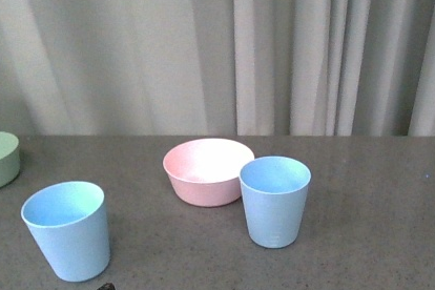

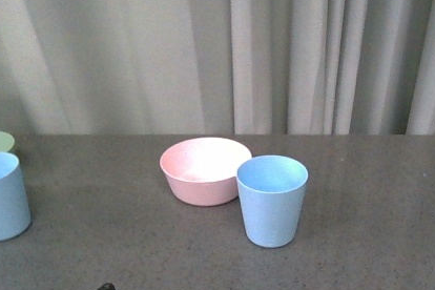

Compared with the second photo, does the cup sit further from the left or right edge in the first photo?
Right

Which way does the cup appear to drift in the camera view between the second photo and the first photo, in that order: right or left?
Left

